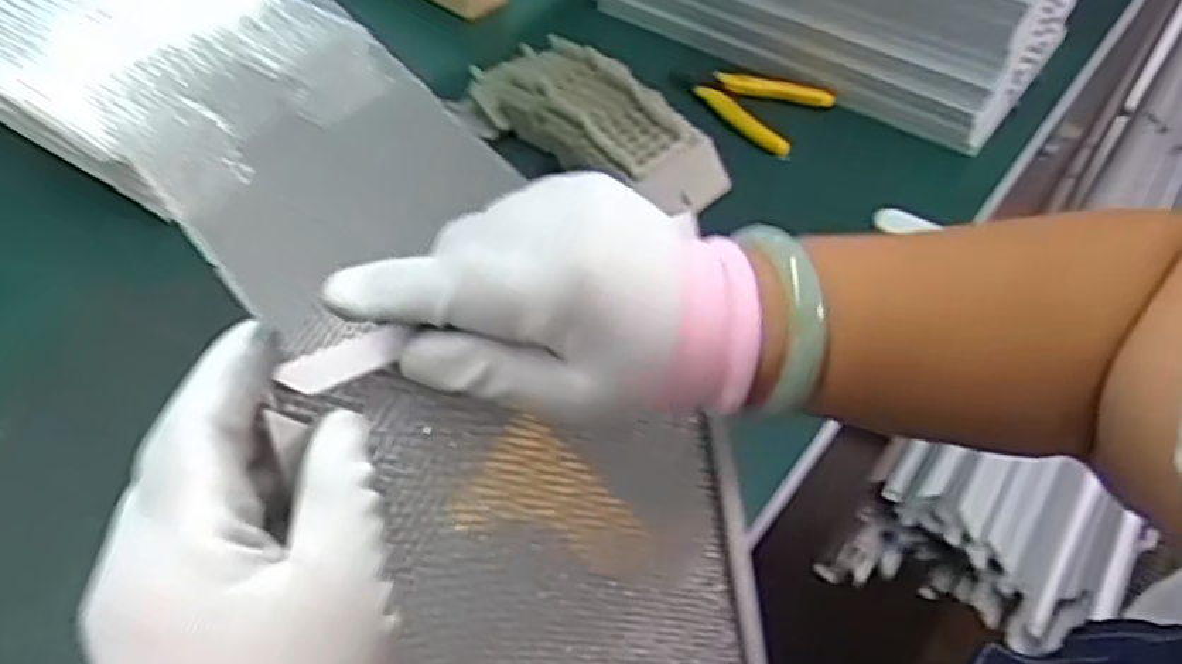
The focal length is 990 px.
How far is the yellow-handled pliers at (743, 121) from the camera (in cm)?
73.5
